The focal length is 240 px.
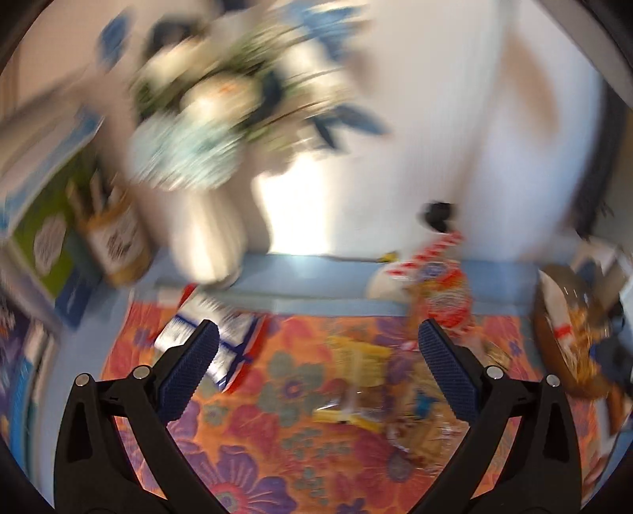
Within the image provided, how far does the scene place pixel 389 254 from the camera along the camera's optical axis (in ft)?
1.185

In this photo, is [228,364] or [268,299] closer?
[228,364]

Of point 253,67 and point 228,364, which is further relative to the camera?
point 228,364

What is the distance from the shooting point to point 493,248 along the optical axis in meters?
0.366

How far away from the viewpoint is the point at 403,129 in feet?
0.776

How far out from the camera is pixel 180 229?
21.8 centimetres

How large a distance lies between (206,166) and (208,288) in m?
0.162

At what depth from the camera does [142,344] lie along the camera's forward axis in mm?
214

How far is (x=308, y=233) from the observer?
1.099ft

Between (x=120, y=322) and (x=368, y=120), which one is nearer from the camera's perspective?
(x=368, y=120)

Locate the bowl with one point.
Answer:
(562, 344)

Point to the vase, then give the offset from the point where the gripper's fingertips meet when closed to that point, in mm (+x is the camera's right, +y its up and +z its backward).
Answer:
(205, 236), offset (-112, 53, -100)

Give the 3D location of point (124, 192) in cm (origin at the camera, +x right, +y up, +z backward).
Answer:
(-27.0, 8.6, -25.6)

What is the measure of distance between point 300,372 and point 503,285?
373mm

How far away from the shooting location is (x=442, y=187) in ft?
0.942

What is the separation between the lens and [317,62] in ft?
0.611

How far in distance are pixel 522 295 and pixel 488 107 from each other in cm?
32.5

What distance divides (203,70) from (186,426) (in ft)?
1.000

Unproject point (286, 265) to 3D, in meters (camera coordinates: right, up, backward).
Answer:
(-0.042, -0.017, -0.345)
